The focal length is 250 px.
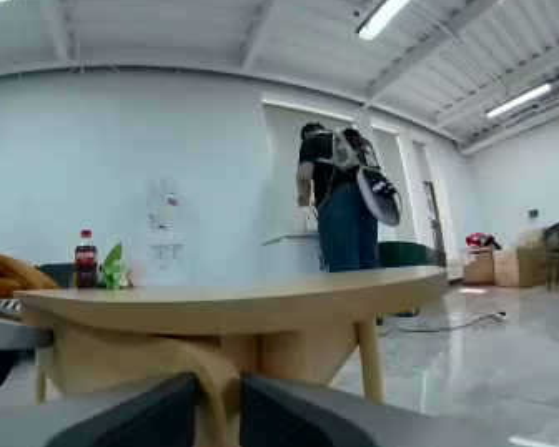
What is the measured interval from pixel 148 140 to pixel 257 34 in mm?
1538

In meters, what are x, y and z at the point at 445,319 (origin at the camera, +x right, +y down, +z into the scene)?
(1.305, 0.697, 1.760)

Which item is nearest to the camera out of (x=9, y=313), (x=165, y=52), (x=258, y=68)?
(x=9, y=313)

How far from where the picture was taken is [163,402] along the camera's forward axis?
0.060 meters

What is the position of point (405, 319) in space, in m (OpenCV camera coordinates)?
(1.054, 0.757, 1.938)

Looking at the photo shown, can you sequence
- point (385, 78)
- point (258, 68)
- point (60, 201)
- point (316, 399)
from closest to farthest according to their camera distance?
point (316, 399), point (60, 201), point (258, 68), point (385, 78)

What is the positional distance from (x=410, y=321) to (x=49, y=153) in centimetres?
346.5

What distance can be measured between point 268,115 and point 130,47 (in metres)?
1.783

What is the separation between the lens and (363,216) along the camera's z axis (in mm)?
1856

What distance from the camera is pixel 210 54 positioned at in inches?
101.70

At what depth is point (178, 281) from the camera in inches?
67.47

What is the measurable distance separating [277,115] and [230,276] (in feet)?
6.928

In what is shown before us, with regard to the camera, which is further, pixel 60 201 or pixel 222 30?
pixel 222 30

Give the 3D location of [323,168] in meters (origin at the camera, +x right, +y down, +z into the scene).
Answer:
(0.334, -0.411, 1.918)

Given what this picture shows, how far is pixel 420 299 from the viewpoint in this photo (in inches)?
5.02

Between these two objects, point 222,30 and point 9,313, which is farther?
point 222,30

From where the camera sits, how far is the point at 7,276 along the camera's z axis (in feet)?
3.684

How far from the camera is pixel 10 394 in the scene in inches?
20.09

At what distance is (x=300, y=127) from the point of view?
326.8 centimetres

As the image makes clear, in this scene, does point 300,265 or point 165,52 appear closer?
point 300,265

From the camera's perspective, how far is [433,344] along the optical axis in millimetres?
1249

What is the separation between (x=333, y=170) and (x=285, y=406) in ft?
6.286

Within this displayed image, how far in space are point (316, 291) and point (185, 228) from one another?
2034 millimetres
